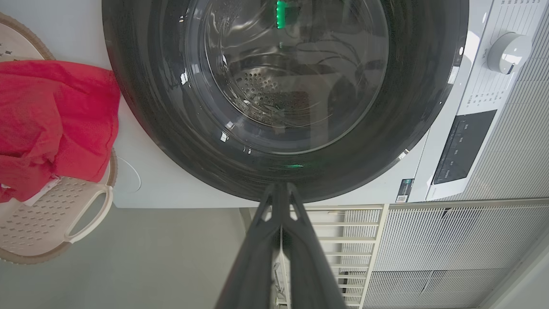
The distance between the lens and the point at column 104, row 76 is 35 centimeters.
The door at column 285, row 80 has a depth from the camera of 38 centimeters.
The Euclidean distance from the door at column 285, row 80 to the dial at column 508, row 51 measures 33 centimeters.
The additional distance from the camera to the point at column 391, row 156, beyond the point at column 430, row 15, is 11 centimeters.
